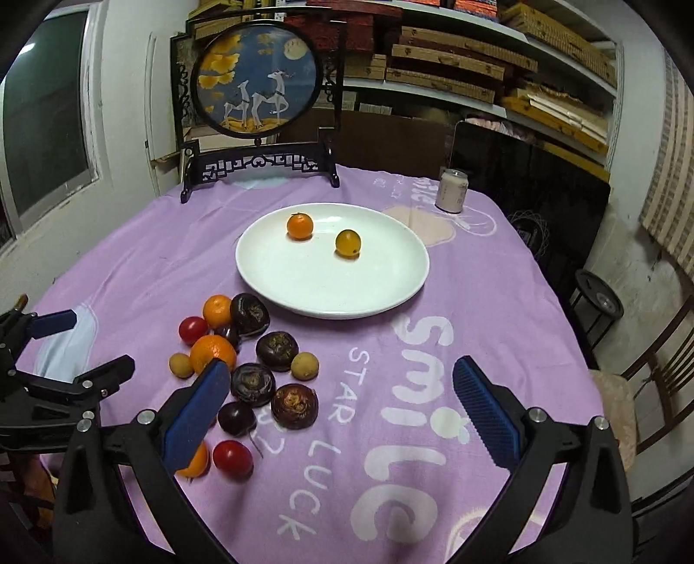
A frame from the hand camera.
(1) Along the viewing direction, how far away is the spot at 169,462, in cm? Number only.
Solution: 5.1
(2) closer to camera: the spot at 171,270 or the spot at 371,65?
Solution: spot at 171,270
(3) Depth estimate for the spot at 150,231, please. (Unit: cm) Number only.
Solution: 41.9
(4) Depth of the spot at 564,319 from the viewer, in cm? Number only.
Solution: 29.6
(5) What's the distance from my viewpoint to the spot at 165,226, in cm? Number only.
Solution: 43.5
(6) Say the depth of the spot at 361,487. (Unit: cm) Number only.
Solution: 15.9
